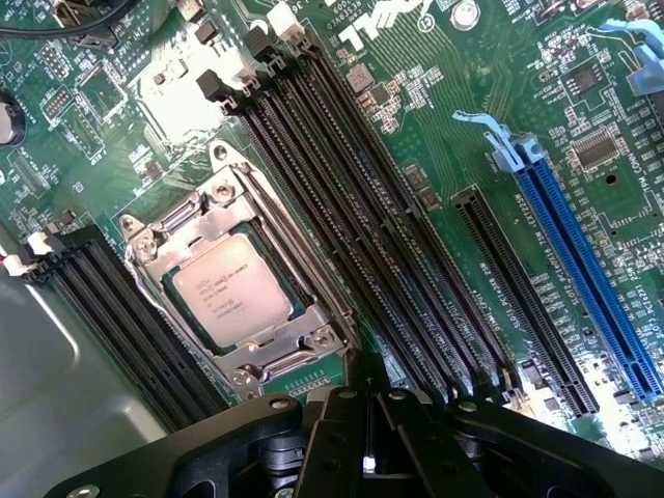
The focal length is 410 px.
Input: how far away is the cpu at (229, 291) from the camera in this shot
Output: Approximately 6.4 inches.
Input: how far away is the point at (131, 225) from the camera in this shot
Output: Approximately 7.0 inches.
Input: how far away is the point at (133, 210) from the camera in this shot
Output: Approximately 6.8 inches.
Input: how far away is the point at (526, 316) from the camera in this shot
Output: Approximately 5.3 inches.
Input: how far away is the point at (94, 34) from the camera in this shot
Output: Approximately 5.5 inches.
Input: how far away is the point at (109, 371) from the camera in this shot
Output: Approximately 8.1 inches.
